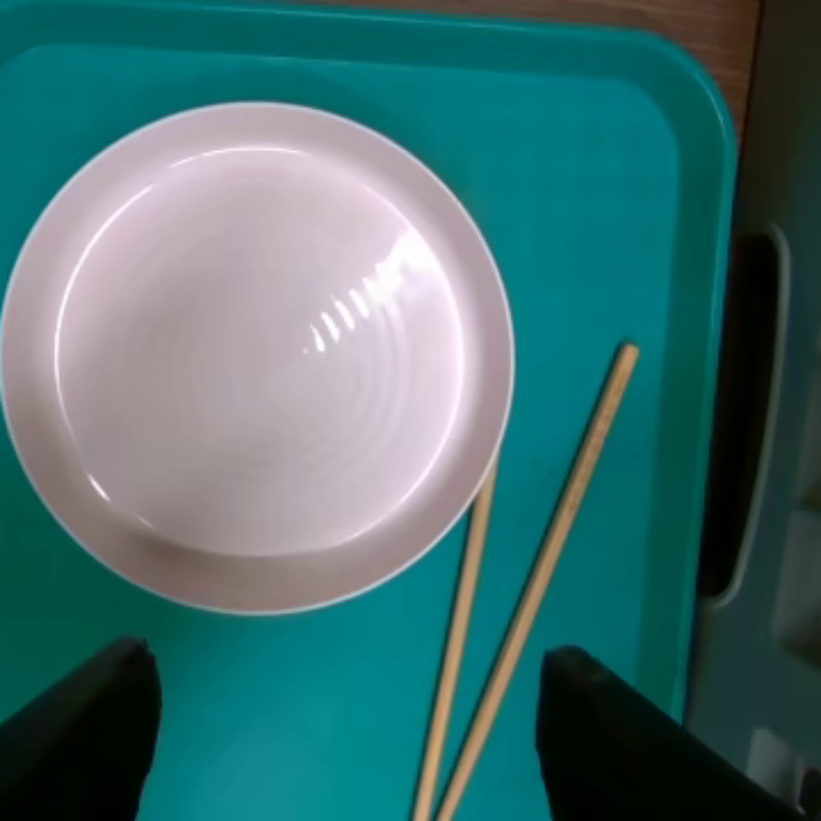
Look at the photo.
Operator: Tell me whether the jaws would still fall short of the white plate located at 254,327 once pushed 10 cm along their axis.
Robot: yes
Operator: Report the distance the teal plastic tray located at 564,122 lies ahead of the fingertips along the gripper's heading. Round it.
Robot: Still 24 cm.
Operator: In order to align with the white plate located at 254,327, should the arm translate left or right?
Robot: The answer is left.
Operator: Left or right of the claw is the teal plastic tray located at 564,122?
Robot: Right!
